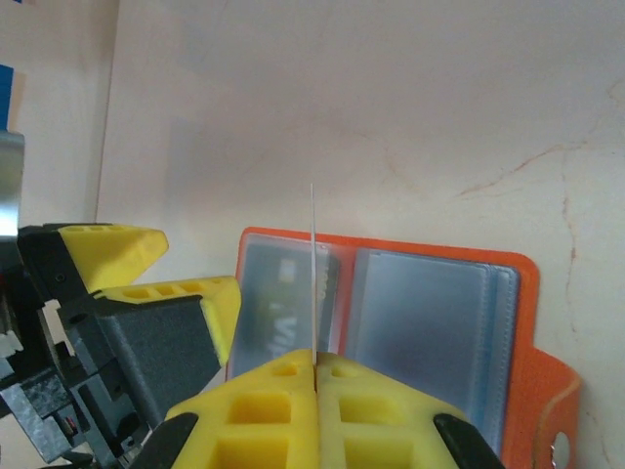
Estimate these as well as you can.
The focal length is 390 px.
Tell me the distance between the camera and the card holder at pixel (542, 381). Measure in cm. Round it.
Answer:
12 cm
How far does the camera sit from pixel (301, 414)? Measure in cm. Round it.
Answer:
6 cm
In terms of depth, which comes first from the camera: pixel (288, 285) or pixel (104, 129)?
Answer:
pixel (288, 285)
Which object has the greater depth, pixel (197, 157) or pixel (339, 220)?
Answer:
pixel (197, 157)
